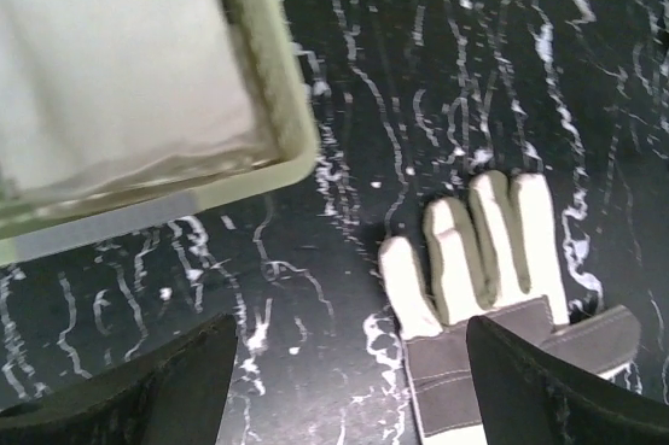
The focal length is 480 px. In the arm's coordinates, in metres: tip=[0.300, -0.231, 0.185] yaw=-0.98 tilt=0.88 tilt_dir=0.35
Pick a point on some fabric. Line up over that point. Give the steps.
Fabric: pixel (109, 77)
Spot straight below the gripper: (283, 286)
Offset right in the picture ≈ -0.096 m
Offset up in the picture ≈ 0.114 m
Picture right, in the arm's axes = (cos(yaw), sin(yaw)) = (cos(-0.98), sin(-0.98)) = (0.557, -0.830)
Picture up, in the arm's axes = (-sin(yaw), cos(yaw)) = (0.830, 0.557)
Move = offset right × picture right + offset up × picture up = -0.096 × (0.557, -0.830) + 0.114 × (0.830, 0.557) = (0.041, 0.143) m
Target = tip + move = (0.300, -0.231) + (0.041, 0.143) = (0.341, -0.088) m
Distance to move = √(0.041² + 0.143²) = 0.149 m
Already lined up (within 0.02 m)? 0.149 ≥ 0.02, so no
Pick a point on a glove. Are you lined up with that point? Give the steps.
Glove: pixel (495, 264)
Spot straight below the gripper: (283, 286)
Offset right in the picture ≈ 0.149 m
Offset up in the picture ≈ 0.016 m
Picture right, in the arm's axes = (cos(yaw), sin(yaw)) = (cos(-0.98), sin(-0.98)) = (0.557, -0.830)
Picture up, in the arm's axes = (-sin(yaw), cos(yaw)) = (0.830, 0.557)
Move = offset right × picture right + offset up × picture up = 0.149 × (0.557, -0.830) + 0.016 × (0.830, 0.557) = (0.096, -0.115) m
Target = tip + move = (0.300, -0.231) + (0.096, -0.115) = (0.396, -0.346) m
Distance to move = √(0.096² + (-0.115)²) = 0.150 m
Lined up (within 0.02 m)? 0.150 ≥ 0.02, so no
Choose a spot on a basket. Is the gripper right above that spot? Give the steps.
Basket: pixel (15, 218)
Spot straight below the gripper: (283, 286)
Offset right in the picture ≈ -0.156 m
Offset up in the picture ≈ 0.042 m
Picture right, in the arm's axes = (cos(yaw), sin(yaw)) = (cos(-0.98), sin(-0.98)) = (0.557, -0.830)
Picture up, in the arm's axes = (-sin(yaw), cos(yaw)) = (0.830, 0.557)
Move = offset right × picture right + offset up × picture up = -0.156 × (0.557, -0.830) + 0.042 × (0.830, 0.557) = (-0.052, 0.153) m
Target = tip + move = (0.300, -0.231) + (-0.052, 0.153) = (0.248, -0.078) m
Distance to move = √((-0.052)² + 0.153²) = 0.162 m
Lined up (within 0.02 m)? 0.162 ≥ 0.02, so no
